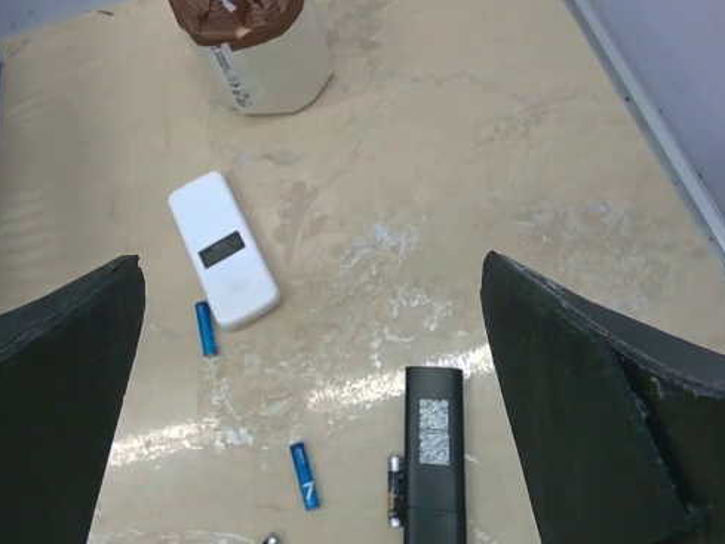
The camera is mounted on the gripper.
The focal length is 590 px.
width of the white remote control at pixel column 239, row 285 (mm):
52
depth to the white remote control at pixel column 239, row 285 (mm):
453
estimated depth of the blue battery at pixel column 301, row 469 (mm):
399
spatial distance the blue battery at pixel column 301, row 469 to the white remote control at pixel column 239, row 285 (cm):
13.9
